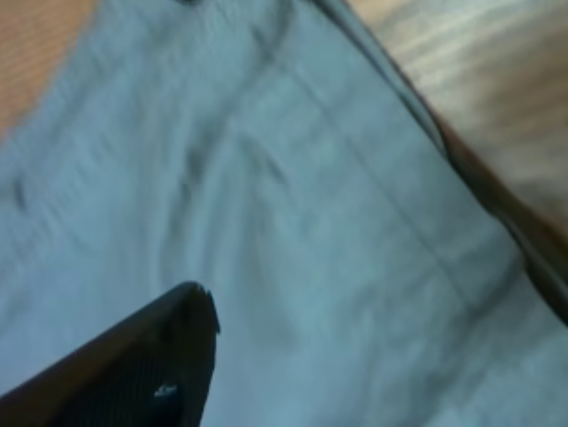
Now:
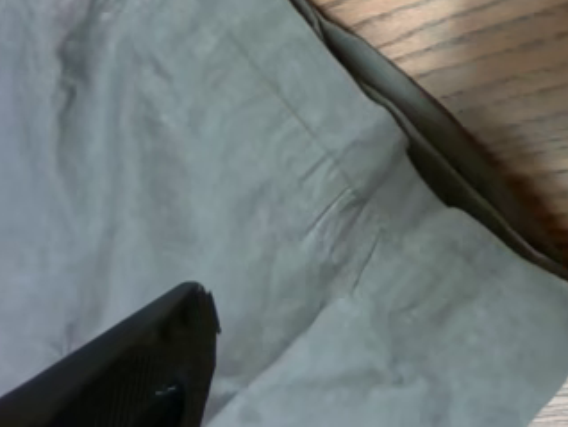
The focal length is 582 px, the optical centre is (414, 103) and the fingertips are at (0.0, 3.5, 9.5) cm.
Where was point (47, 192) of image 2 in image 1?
[148, 286]
